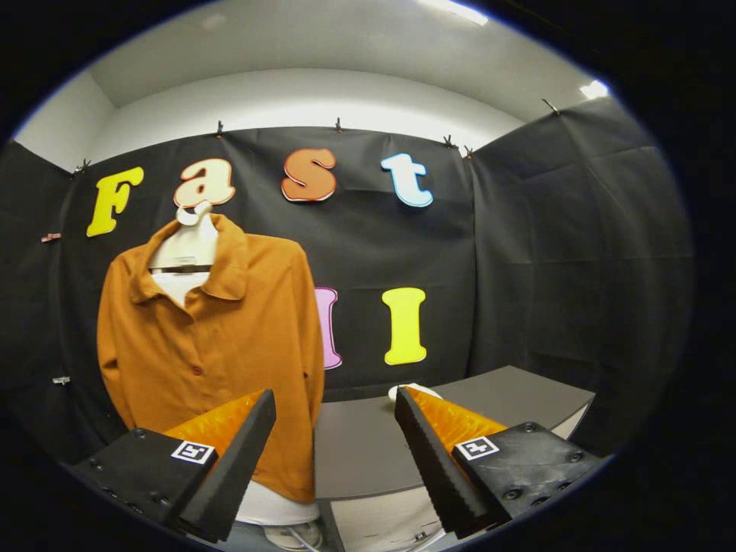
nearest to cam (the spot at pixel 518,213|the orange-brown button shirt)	The orange-brown button shirt
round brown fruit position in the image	Not in frame
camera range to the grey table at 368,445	32 cm
